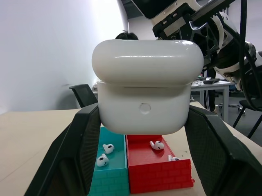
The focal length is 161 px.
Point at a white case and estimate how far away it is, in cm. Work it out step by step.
Pixel: (147, 92)
Endpoints: (146, 134), (148, 40)
Apparent size = sqrt((148 - 146)^2 + (134 - 40)^2) = 94 px
Physical size: about 4.9 cm
Depth = focal length * physical size / apparent size = 161 * 4.9 / 94 = 8.4 cm
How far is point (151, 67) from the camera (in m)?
0.072
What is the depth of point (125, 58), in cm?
7.2
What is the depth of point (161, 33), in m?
0.154
